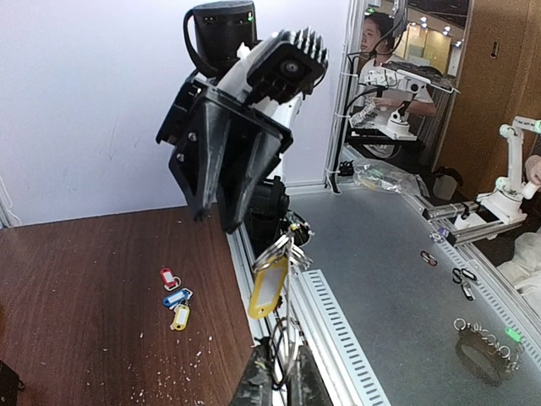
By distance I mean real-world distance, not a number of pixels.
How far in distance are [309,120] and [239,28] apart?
529 millimetres

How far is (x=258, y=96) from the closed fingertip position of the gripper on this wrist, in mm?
170

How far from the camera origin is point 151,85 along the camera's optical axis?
56.6cm

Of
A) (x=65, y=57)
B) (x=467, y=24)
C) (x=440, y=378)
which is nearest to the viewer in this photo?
(x=440, y=378)

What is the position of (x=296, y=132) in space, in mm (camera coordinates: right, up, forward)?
(46, 209, 735)

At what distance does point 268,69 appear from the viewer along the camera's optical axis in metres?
0.163

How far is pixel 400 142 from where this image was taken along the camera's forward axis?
1241mm

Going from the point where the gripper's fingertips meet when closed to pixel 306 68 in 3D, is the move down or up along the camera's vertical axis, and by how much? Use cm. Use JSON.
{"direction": "up", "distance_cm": 13.9}

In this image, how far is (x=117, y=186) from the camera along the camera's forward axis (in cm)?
67.0

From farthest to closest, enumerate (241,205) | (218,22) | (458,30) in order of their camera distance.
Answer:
(458,30) > (218,22) > (241,205)

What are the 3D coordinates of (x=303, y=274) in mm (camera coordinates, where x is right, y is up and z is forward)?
(47, -122, 542)

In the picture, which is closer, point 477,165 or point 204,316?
point 204,316

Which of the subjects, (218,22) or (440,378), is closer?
(218,22)

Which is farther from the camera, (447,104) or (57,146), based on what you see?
(447,104)

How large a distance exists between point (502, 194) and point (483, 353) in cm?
58.3

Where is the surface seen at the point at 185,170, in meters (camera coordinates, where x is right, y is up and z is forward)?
(-0.068, 0.030, 0.200)

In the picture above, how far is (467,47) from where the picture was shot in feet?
6.807

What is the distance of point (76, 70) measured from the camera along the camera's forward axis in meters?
0.482

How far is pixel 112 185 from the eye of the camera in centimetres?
66.4

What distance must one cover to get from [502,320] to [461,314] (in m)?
0.113

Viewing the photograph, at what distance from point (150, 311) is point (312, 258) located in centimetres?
33.5

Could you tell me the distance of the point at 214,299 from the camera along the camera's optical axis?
1.574ft

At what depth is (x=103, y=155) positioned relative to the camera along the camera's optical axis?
0.617 metres

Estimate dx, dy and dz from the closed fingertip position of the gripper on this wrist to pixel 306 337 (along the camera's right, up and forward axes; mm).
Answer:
(44, -151, 336)

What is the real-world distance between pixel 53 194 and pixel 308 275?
708 mm

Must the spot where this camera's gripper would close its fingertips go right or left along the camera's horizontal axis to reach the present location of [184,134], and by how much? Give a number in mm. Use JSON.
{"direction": "left", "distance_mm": 72}

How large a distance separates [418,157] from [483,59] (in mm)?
1331
